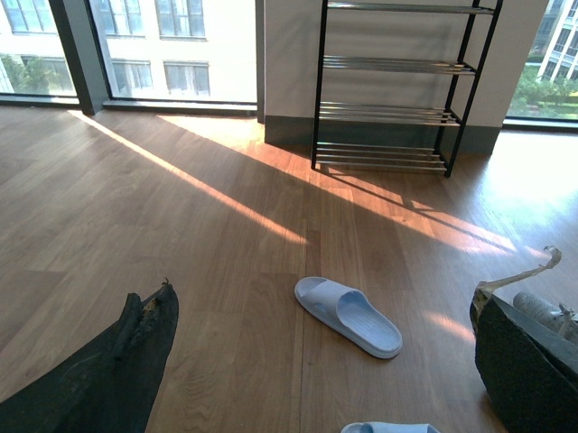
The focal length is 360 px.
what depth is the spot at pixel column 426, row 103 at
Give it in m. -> 1.33 meters
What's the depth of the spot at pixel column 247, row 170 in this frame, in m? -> 1.25 meters
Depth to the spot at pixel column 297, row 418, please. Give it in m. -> 0.56 meters
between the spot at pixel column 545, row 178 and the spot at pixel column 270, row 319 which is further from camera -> the spot at pixel column 545, row 178
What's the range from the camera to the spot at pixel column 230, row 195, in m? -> 1.11 meters
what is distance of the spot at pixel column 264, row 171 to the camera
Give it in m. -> 1.25 meters
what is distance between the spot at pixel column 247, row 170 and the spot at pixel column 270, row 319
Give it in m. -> 0.66 meters
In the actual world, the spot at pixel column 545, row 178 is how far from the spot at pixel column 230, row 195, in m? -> 1.11 meters
